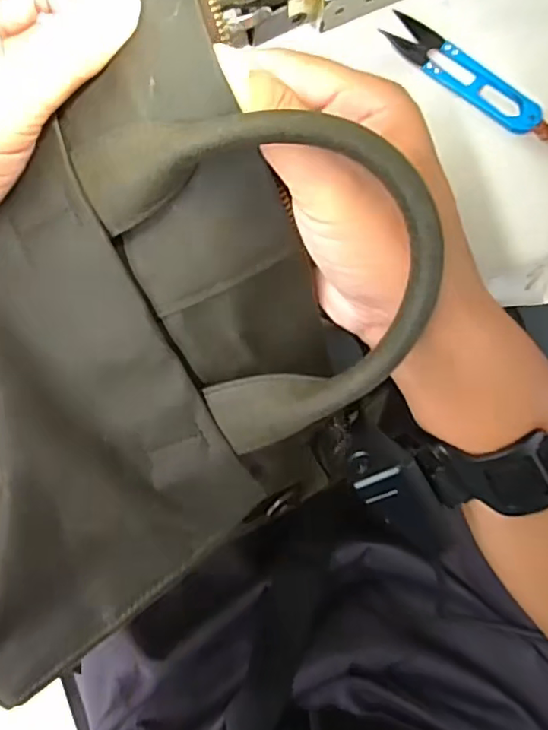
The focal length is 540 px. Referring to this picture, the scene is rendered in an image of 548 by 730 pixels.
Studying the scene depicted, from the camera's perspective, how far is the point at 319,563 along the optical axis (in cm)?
43.0

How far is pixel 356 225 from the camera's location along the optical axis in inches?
7.36

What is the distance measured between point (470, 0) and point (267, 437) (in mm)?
280

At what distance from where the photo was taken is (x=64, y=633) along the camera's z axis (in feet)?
0.786

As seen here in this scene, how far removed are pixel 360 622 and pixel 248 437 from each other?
25.9cm

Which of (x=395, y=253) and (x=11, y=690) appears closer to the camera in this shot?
(x=395, y=253)

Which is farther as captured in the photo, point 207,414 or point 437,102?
point 437,102

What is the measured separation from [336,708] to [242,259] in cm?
33.5

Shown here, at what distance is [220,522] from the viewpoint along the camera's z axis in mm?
270

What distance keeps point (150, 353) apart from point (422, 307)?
10.4 centimetres

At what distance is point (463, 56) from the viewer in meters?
0.310

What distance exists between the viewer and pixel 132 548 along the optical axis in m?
0.248

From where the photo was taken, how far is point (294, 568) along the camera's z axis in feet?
1.391

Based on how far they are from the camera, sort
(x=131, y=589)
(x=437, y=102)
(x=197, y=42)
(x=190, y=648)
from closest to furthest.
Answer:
(x=197, y=42) → (x=131, y=589) → (x=437, y=102) → (x=190, y=648)

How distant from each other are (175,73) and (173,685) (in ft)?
1.377

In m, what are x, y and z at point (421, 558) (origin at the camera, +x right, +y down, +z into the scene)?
(0.109, 0.145, 0.450)

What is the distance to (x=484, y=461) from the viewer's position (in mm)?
253

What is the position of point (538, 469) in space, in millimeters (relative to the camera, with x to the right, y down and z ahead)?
(108, 42, 248)

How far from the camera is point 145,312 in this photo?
0.686 feet

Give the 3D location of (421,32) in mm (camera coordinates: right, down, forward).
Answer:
(85, -195, 310)

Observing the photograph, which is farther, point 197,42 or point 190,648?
point 190,648

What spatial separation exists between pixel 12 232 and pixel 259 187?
101mm

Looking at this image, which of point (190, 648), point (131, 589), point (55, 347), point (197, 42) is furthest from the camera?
point (190, 648)
